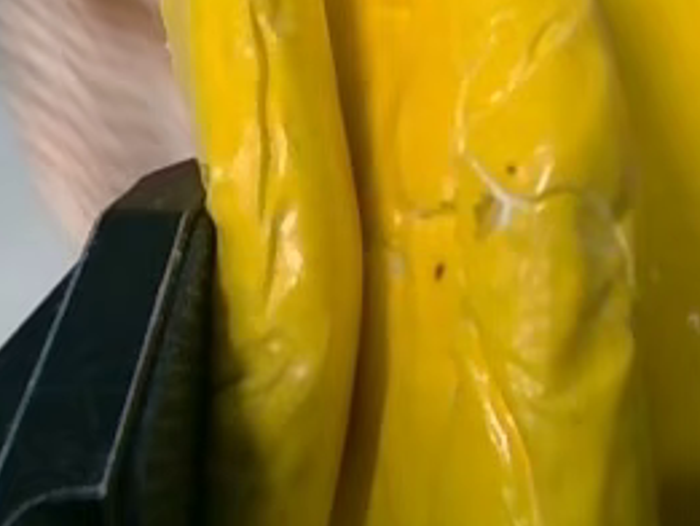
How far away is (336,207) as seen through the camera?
7.3cm

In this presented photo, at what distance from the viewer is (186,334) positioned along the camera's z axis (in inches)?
2.67

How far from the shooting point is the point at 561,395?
0.06 metres

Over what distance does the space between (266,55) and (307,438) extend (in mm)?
27

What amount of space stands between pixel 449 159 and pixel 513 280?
10 mm

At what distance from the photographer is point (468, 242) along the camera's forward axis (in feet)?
0.22

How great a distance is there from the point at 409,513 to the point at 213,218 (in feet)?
0.08

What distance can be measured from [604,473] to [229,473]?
2.4 centimetres

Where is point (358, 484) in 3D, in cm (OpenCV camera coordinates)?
(0.1, 1.5, 7.3)

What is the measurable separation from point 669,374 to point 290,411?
29mm

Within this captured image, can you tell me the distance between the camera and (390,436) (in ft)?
0.24

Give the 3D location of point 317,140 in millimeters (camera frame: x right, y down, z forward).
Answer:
(-2, -9, 74)

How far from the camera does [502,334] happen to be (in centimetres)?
6.5

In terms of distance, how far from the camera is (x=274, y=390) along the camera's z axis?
70 mm

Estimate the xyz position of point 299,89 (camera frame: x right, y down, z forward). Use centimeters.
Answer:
(-0.4, -1.2, 7.5)

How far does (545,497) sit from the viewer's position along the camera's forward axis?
0.06 m

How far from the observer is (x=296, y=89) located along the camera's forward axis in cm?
7.5

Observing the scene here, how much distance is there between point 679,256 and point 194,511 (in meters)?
0.04
